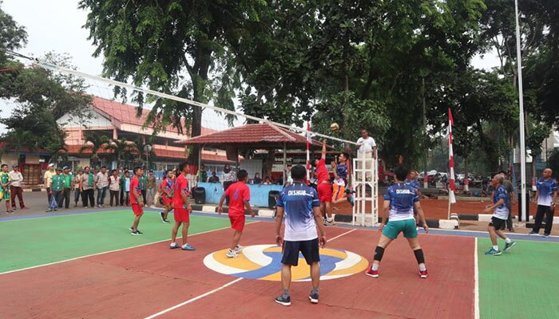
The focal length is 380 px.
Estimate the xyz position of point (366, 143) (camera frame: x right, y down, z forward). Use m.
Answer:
(2.74, -0.52, 12.10)

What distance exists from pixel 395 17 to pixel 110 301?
23.7 meters

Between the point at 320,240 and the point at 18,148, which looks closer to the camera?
the point at 320,240

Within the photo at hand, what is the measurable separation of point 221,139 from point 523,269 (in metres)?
14.3

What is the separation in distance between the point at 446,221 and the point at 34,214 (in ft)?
49.8

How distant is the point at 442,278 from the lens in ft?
21.1

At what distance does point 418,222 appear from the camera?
12.4 metres

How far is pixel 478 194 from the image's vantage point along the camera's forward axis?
25.8 m

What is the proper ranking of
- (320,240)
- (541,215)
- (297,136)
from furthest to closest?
(297,136) → (541,215) → (320,240)

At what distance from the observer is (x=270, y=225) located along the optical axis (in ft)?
42.0

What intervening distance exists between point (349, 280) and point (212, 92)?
16305 millimetres

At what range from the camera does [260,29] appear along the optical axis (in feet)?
80.2

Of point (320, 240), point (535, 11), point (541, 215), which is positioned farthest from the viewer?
point (535, 11)

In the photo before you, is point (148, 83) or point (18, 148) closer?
point (148, 83)

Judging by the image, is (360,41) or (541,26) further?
(541,26)

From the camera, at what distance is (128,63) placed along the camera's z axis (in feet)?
72.3

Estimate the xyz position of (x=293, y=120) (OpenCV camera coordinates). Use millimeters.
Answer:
(881, -2491, 24141)

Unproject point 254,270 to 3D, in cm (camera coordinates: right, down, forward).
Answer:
(-45, 198, 681)

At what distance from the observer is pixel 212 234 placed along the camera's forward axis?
10.7 m

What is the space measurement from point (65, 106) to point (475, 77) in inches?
1314

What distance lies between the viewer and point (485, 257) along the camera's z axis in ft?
26.5

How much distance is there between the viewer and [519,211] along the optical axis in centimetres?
1335

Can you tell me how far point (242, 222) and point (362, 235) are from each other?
4.37 m
